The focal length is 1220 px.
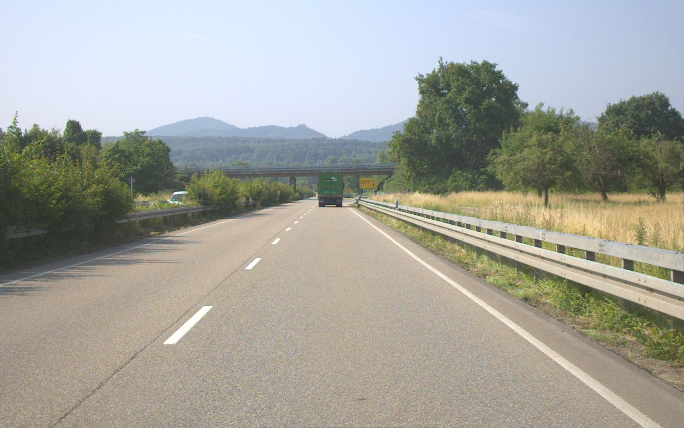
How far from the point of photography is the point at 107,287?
18706mm

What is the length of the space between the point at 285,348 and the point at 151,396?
2.95 m

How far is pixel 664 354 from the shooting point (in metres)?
11.7

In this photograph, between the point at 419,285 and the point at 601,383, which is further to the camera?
the point at 419,285

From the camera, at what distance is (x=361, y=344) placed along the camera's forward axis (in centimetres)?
1214

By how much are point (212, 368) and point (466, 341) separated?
123 inches

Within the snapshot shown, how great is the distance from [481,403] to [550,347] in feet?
10.7

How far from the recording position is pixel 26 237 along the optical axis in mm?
27205

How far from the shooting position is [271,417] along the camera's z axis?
27.2 feet

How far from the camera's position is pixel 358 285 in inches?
770

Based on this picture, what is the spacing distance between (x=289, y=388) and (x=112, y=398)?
138cm

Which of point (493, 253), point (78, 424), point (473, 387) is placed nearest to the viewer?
point (78, 424)

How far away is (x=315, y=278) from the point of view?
2120cm

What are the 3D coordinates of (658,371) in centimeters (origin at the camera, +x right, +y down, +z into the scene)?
(282, 142, 1079)

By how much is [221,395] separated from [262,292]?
9200 mm

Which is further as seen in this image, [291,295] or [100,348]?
[291,295]

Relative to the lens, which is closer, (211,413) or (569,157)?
(211,413)

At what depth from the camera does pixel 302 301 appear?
1683 centimetres

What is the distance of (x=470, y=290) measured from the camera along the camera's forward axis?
18747 mm

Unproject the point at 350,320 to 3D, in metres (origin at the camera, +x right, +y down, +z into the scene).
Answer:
(0.12, 1.30, 14.39)

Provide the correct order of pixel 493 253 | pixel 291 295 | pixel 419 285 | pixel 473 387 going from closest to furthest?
pixel 473 387 < pixel 291 295 < pixel 419 285 < pixel 493 253

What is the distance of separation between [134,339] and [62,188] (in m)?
18.2

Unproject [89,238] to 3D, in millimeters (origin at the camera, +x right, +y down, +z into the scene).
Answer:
(-7155, 818, 34948)
